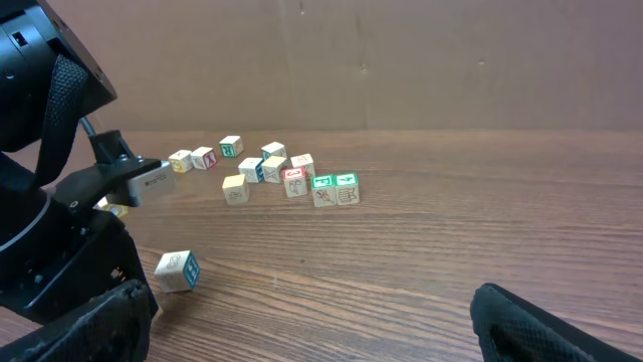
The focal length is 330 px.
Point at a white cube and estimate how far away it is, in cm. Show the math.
Position in the image: (293, 174)
Endpoints: (293, 168), (297, 195)
Apparent span = sqrt((297 - 293)^2 + (195 - 168)^2) = 27 px
Physical span: about 3.9 cm
Depth = focal length * physical span / apparent span = 330 * 3.9 / 27 = 47.7 cm
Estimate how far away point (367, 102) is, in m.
0.615
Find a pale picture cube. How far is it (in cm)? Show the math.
Position in the image: (177, 272)
Endpoints: (174, 253), (179, 290)
Apparent span = sqrt((179 - 174)^2 + (290 - 253)^2) = 37 px
Physical span: about 3.9 cm
Depth = focal length * physical span / apparent span = 330 * 3.9 / 37 = 34.8 cm
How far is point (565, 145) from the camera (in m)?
0.482
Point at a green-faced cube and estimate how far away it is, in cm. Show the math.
Position in the image: (347, 185)
Endpoints: (345, 174), (348, 203)
Apparent span = sqrt((348 - 345)^2 + (203 - 174)^2) = 29 px
Physical span: about 3.8 cm
Depth = focal length * physical span / apparent span = 330 * 3.8 / 29 = 43.2 cm
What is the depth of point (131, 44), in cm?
73.6
